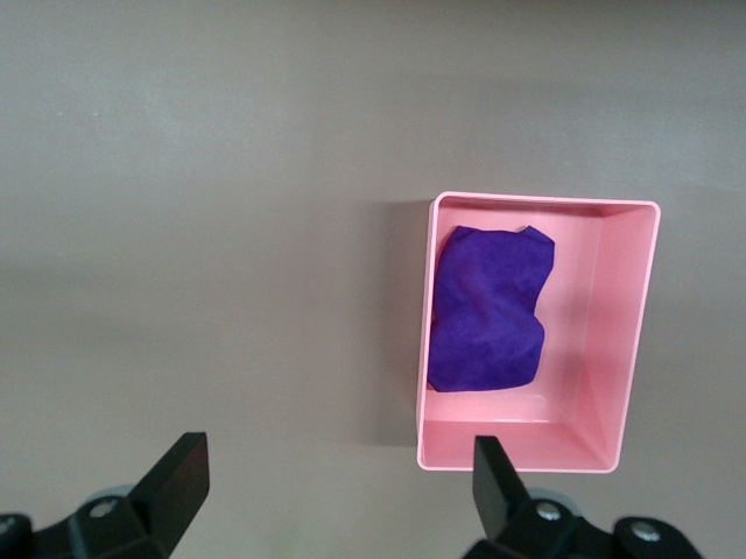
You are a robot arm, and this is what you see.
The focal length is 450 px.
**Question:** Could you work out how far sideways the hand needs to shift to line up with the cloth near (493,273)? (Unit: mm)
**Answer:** 160 right

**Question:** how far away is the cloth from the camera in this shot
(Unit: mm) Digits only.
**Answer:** 557

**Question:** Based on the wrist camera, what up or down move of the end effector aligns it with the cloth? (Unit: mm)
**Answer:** 24 up

